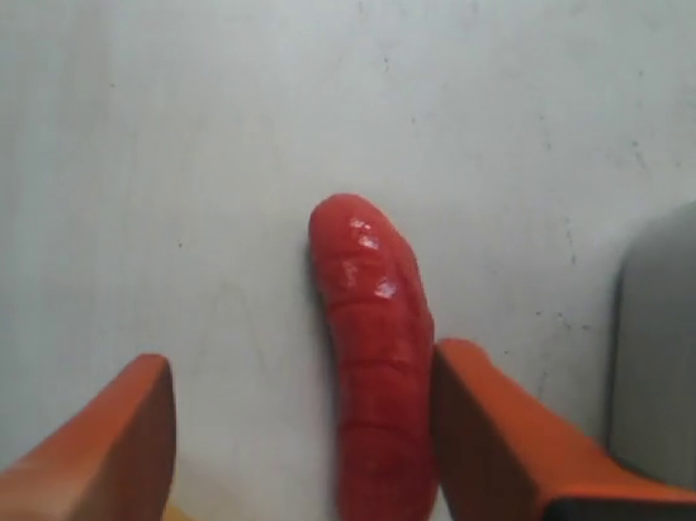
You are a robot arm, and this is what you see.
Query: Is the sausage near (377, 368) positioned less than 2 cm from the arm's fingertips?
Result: No.
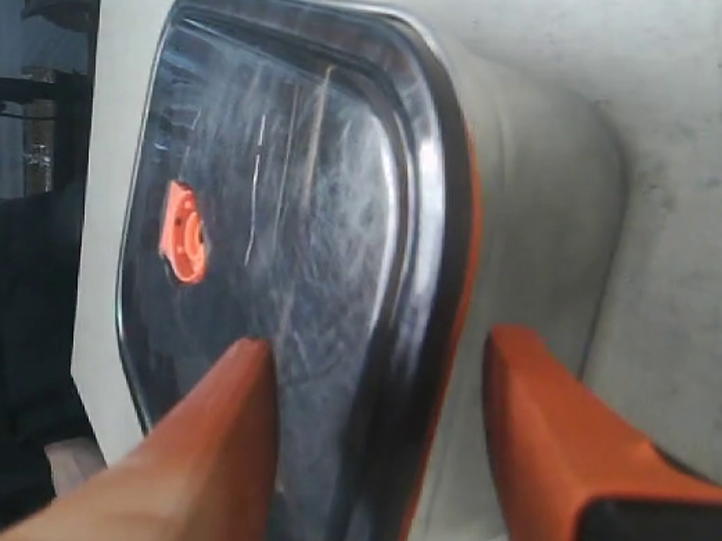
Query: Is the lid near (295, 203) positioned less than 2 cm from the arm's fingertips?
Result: No.
